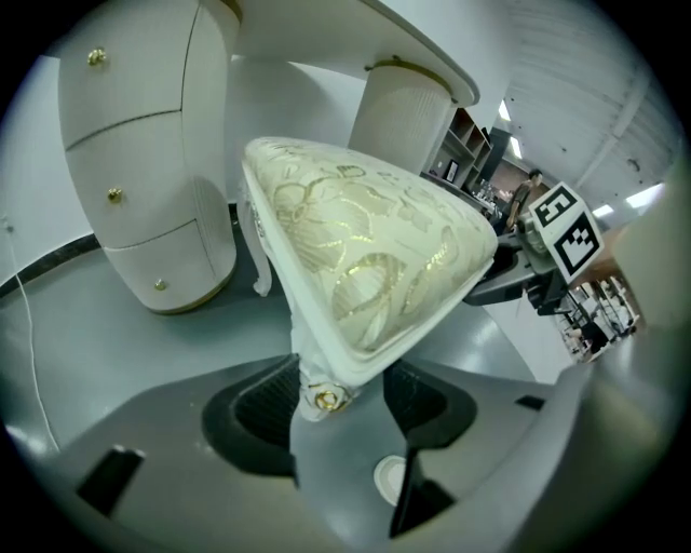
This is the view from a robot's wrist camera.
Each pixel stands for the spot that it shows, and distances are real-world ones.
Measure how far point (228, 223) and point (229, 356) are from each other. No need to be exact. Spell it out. Forty-one centimetres
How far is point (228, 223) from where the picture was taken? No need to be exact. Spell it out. Forty-five centimetres
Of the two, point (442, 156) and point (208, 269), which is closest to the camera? Point (208, 269)
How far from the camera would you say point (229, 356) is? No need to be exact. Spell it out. Thirty-one centimetres
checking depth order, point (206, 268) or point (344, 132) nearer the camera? Point (206, 268)
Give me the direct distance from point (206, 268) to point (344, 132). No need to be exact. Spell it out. Eighty-four centimetres
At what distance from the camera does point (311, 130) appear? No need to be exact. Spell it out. Fifty-eight centimetres
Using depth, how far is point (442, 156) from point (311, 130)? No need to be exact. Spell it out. One hundred eleven centimetres
